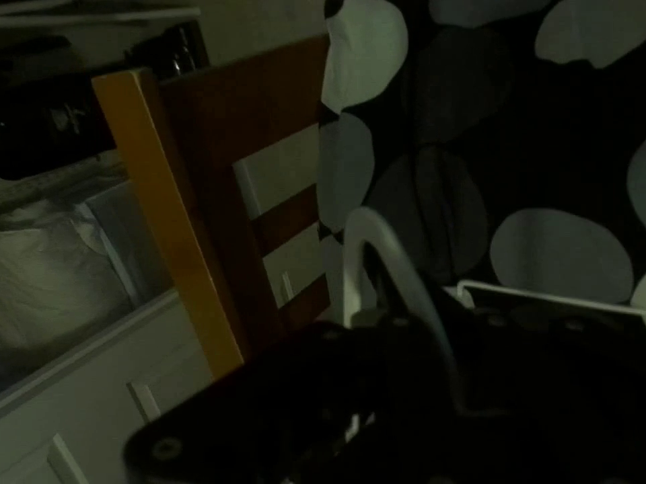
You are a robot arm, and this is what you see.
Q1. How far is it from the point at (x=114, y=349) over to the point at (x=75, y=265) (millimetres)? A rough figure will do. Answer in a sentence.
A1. In the real scene, the point at (x=114, y=349) and the point at (x=75, y=265) are separated by 303 millimeters, point to point.

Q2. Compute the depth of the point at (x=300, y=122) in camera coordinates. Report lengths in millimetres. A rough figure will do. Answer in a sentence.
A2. The point at (x=300, y=122) is at a depth of 454 millimeters.

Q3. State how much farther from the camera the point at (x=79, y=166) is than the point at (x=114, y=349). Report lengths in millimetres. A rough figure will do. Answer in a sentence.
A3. Behind the point at (x=114, y=349), at a greater camera distance, sits the point at (x=79, y=166), by 485 millimeters.

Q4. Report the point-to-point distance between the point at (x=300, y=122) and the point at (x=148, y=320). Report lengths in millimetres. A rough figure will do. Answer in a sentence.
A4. The actual distance between the point at (x=300, y=122) and the point at (x=148, y=320) is close to 940 millimeters.

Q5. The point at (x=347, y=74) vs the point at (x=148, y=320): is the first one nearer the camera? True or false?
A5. true

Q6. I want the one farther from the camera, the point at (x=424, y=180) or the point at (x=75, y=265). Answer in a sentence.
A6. For the point at (x=424, y=180) versus the point at (x=75, y=265), the deeper object is the point at (x=75, y=265).

